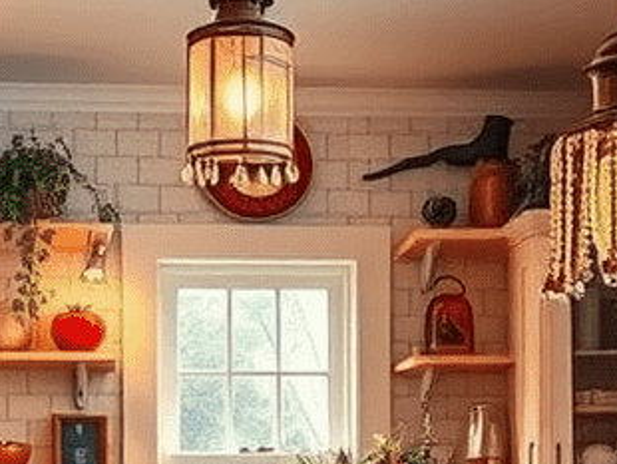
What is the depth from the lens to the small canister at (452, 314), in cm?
630.5
